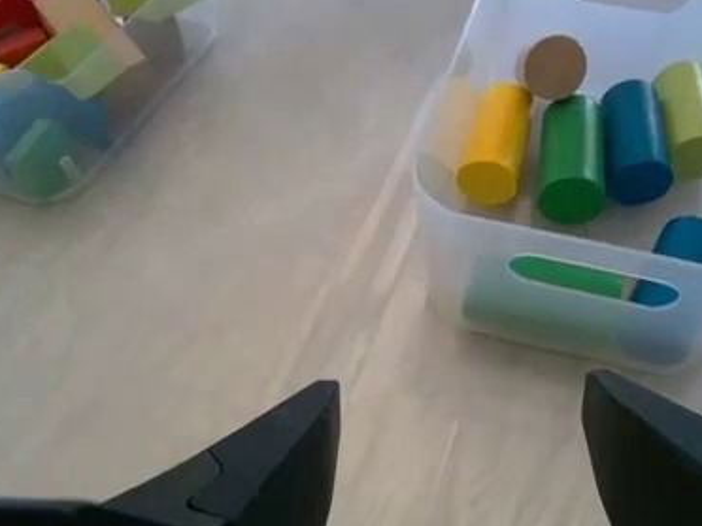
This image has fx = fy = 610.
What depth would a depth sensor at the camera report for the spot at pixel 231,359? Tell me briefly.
About 0.265 metres.
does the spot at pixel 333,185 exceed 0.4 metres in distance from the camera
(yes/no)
No
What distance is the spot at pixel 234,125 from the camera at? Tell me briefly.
Around 0.358 metres.
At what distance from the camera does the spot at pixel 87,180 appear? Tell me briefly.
Around 0.336 metres.
